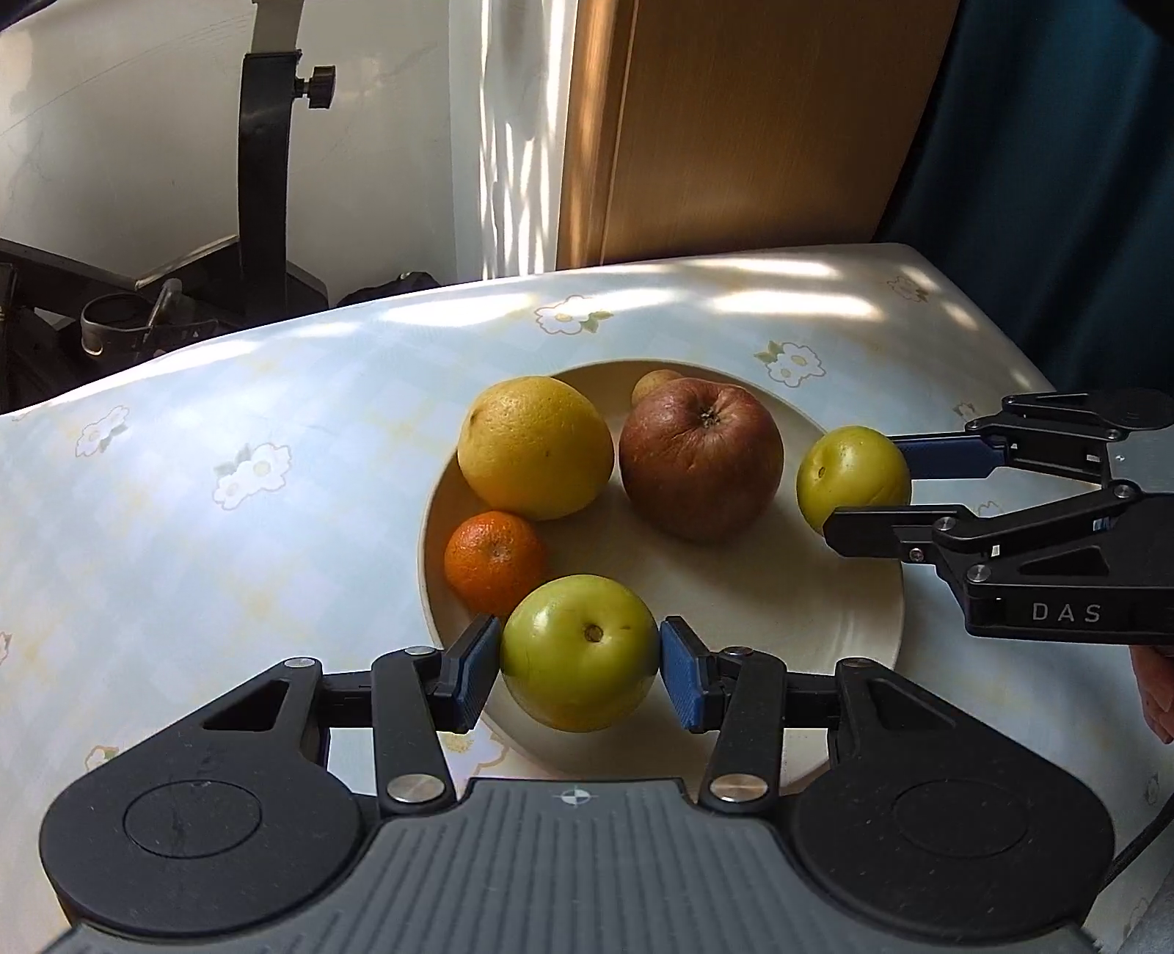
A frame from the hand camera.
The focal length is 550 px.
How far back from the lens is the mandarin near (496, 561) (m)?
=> around 0.186 m
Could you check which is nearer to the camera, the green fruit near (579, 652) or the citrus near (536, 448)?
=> the green fruit
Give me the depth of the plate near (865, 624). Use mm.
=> around 202 mm
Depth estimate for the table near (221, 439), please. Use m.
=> around 0.246 m
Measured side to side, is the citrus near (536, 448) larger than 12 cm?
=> no
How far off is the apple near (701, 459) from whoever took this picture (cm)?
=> around 19.3 cm
